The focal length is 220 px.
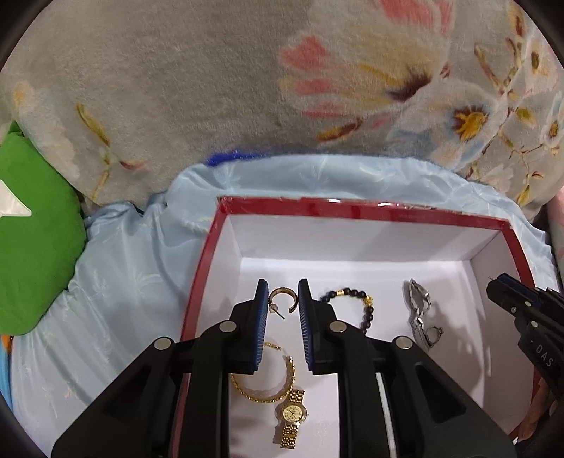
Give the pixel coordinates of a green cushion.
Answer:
(32, 247)

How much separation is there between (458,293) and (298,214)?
0.223 meters

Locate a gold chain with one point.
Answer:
(268, 382)

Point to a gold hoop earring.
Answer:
(282, 298)

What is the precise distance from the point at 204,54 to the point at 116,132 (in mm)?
133

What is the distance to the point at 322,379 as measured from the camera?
15.3cm

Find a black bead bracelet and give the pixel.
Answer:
(356, 303)

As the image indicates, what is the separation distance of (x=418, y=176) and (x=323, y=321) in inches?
10.05

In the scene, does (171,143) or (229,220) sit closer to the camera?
(229,220)

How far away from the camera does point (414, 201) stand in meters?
0.256

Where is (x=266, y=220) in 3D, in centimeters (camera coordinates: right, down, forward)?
(-1.2, -0.7, 17.6)

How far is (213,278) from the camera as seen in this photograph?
14.7 centimetres

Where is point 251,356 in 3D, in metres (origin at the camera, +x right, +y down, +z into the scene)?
(-0.011, 0.045, 0.067)

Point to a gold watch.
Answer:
[291, 418]

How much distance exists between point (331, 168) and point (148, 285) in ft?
0.794

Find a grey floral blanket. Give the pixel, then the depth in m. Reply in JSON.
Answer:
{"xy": [212, 70], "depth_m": 0.152}

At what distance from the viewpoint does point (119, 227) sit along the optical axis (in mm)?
248

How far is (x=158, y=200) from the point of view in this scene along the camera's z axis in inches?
10.49

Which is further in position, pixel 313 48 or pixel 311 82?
pixel 311 82

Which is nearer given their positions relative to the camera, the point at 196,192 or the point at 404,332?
the point at 404,332

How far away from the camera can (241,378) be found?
15.3 centimetres

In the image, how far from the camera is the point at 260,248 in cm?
21.1

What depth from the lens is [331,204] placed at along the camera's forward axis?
0.161 m
